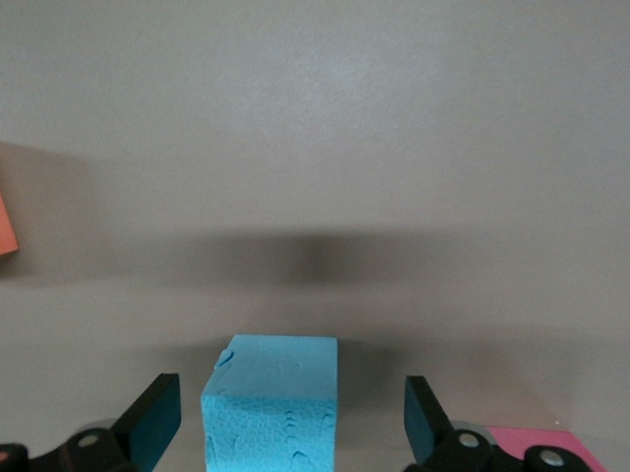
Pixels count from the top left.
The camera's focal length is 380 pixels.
For alignment with the orange block seen at column 7, row 236, what lateral step should the arm take? Reply in plain English. That's 15.7 centimeters to the left.
How much approach distance remains between the fingertips and the orange block seen at column 7, row 236? Reply in plain English. Approx. 4.4 centimeters.
Give the distance from the end effector fingertips to the resting block seen at column 270, row 392. Reply in plain English. 1.2 centimeters.
In the wrist camera's image, what's the vertical gap between the orange block seen at column 7, row 236 and the gripper's pointing direction? Reply in plain English. 6.1 centimeters up in the wrist view.
